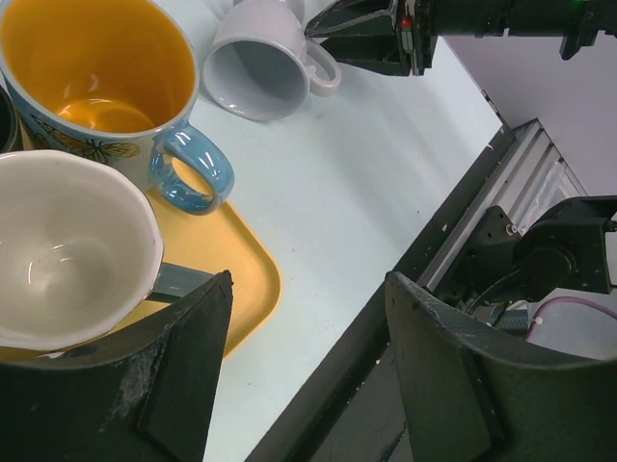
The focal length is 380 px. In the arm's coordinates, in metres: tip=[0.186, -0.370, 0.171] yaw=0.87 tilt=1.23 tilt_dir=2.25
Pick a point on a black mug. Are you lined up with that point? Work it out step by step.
Black mug: pixel (12, 141)
Where the gripper would land if lowered vertically: (208, 312)
Gap right in the image ≈ -0.119 m
Gap up in the image ≈ 0.066 m
Image right, in the arm's axes = (cos(yaw), sin(yaw)) = (cos(0.87), sin(0.87)) = (0.645, 0.764)
Image up, in the arm's axes = (-sin(yaw), cos(yaw)) = (-0.764, 0.645)
Move = gap right · image right + gap up · image up = -0.119 · (0.645, 0.764) + 0.066 · (-0.764, 0.645) = (-0.127, -0.048) m
Goal = tip + move = (0.186, -0.370) + (-0.127, -0.048) = (0.059, -0.418) m
Length of the move = √((-0.127)² + (-0.048)²) = 0.136 m
Lined up (within 0.02 m)? 0.136 ≥ 0.02, so no
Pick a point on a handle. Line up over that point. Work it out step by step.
Handle: pixel (322, 87)
Where the gripper would land if lowered vertically: (208, 312)
Gap right in the image ≈ 0.069 m
Gap up in the image ≈ 0.189 m
Image right, in the arm's axes = (cos(yaw), sin(yaw)) = (cos(0.87), sin(0.87)) = (0.645, 0.764)
Image up, in the arm's axes = (-sin(yaw), cos(yaw)) = (-0.764, 0.645)
Move = gap right · image right + gap up · image up = 0.069 · (0.645, 0.764) + 0.189 · (-0.764, 0.645) = (-0.100, 0.175) m
Goal = tip + move = (0.186, -0.370) + (-0.100, 0.175) = (0.086, -0.195) m
Length of the move = √((-0.100)² + 0.175²) = 0.202 m
Lined up to begin with (within 0.02 m)? 0.202 ≥ 0.02, so no
